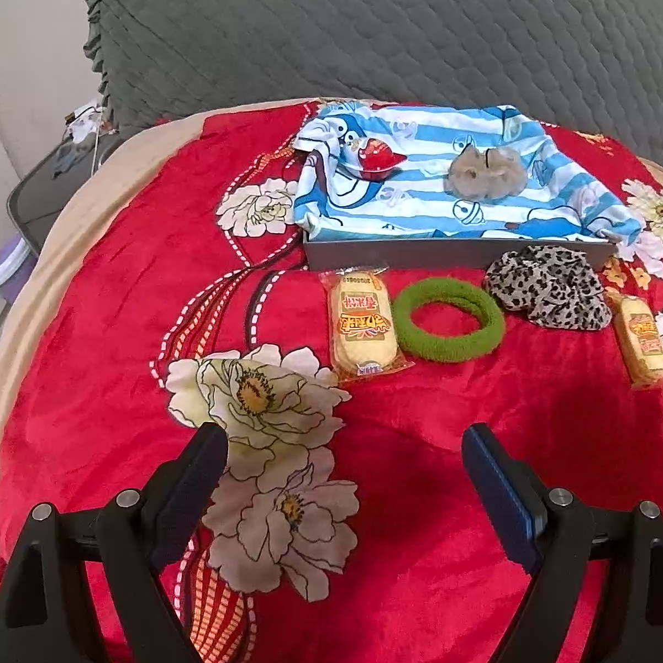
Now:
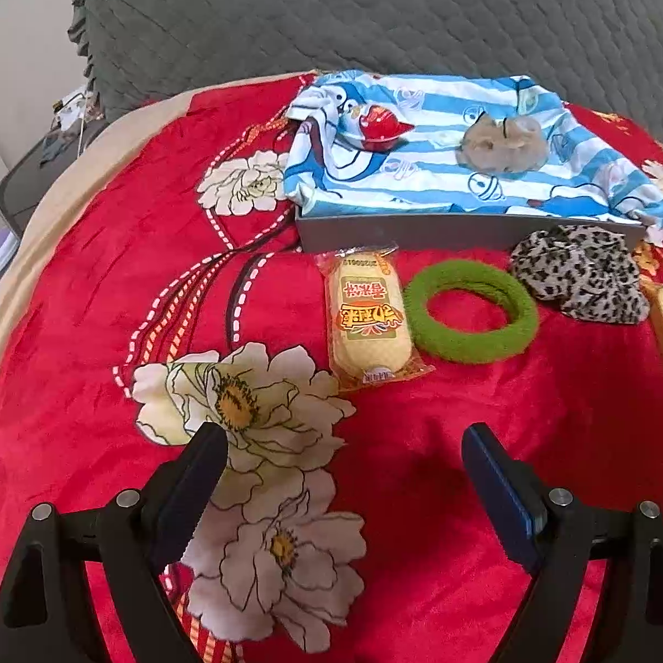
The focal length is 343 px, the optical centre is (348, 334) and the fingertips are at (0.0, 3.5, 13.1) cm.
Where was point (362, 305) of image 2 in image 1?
[358, 314]
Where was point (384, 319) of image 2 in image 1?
[375, 325]
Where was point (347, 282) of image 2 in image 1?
[346, 295]
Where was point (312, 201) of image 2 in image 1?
[318, 228]
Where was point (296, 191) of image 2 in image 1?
[304, 220]
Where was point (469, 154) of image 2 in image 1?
[455, 183]
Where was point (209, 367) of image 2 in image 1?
[233, 362]
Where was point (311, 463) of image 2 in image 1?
[314, 442]
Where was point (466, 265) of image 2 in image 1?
[445, 282]
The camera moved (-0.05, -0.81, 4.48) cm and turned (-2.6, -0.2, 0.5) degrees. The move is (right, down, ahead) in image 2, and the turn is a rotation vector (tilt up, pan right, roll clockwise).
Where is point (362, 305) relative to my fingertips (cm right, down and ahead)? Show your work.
In image 1: (358, 314)
Lens distortion: small
Corrected for the turn = (358, 314) rotated by (2.6, 0.2, -0.5) degrees = (359, 298)
Shift in y = 298 - 305 = -7 px, too small to triangulate
Estimated depth: about 18.3 cm
Right of the camera = (x - centre x) * depth / focal length = (362 - 348) * 18.3 / 343 = 0.7 cm
Down from the camera = (y - centre y) * depth / focal length = (305 - 334) * 18.3 / 343 = -1.5 cm
From the fingertips = (right, down, depth) - fingertips = (0.7, -1.5, 18.3) - (0.0, 3.5, 13.1) = (0.7, -5.0, 5.2) cm
If I closed now, would that point be between the fingertips? no
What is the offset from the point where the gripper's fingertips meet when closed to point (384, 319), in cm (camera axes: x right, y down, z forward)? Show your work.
In image 1: (375, 325)
Lens distortion: too large to triangulate
Estimated depth: about 18.1 cm
Right of the camera = (x - centre x) * depth / focal length = (384 - 348) * 18.1 / 343 = 1.9 cm
Down from the camera = (y - centre y) * depth / focal length = (319 - 334) * 18.1 / 343 = -0.8 cm
From the fingertips = (right, down, depth) - fingertips = (1.9, -0.8, 18.1) - (0.0, 3.5, 13.1) = (1.9, -4.3, 5.0) cm
If I closed now, would that point be between the fingertips? no
